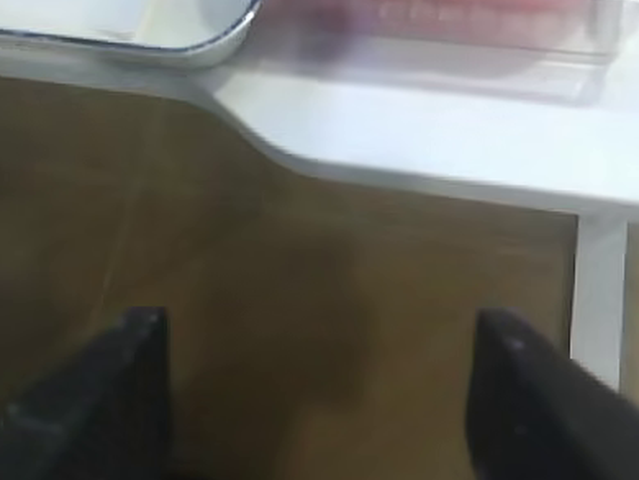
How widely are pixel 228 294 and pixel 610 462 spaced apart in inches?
38.65

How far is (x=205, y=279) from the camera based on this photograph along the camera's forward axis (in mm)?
1054

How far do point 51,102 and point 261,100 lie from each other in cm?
93.8

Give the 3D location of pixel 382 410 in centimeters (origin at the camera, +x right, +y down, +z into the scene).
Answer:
(7.7, 20.8, 99.1)

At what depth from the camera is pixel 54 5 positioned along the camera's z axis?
1.001 feet

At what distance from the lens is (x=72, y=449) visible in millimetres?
80

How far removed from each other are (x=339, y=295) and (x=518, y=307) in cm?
22.5

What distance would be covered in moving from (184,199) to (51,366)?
0.274 metres

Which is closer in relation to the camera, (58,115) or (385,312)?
(385,312)

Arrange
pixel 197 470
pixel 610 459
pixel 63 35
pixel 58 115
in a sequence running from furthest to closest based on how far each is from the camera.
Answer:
1. pixel 58 115
2. pixel 197 470
3. pixel 63 35
4. pixel 610 459

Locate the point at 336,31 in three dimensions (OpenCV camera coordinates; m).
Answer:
(0.006, -0.078, 0.296)

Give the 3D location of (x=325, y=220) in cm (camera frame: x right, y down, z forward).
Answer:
(0.8, -2.6, 106.4)

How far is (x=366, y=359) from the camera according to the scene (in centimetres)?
100.9

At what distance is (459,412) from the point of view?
980 mm

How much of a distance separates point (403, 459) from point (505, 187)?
753mm

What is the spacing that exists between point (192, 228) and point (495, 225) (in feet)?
1.317

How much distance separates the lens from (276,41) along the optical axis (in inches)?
11.67

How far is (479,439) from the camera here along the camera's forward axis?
116 mm

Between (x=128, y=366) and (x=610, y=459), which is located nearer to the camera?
(x=610, y=459)

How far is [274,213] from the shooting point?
1.071m

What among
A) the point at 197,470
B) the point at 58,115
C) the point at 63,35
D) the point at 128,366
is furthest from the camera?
the point at 58,115

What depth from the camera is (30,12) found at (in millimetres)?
305

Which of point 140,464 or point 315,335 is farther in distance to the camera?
point 315,335
